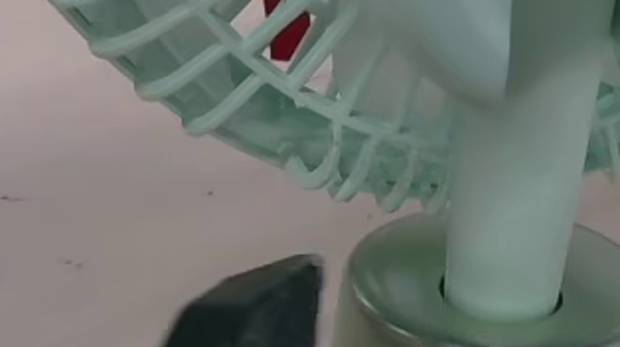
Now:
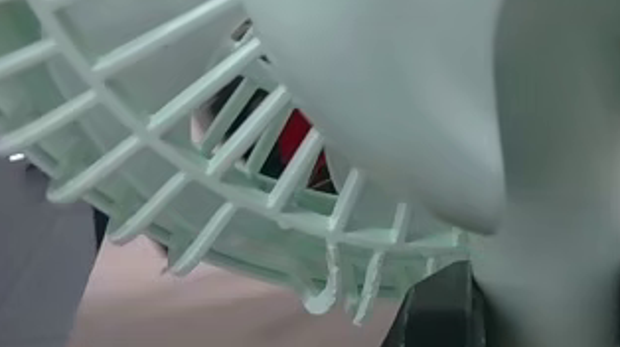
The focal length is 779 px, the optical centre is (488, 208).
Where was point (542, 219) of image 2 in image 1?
moved
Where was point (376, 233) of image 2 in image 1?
moved
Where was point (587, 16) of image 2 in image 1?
moved
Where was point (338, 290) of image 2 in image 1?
on the gripper
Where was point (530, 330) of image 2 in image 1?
moved
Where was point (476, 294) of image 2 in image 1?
on the gripper
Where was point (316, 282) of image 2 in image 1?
on the gripper
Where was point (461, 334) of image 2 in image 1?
on the gripper
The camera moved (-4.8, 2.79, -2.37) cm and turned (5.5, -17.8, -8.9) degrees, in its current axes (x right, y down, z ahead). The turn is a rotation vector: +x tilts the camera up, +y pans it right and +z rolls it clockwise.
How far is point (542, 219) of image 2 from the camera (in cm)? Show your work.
Match in image 1: it moved, so can't triangulate
Depth ≈ 7.6 cm
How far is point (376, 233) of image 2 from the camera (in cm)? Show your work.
Match in image 1: it moved, so can't triangulate
Depth ≈ 9.8 cm
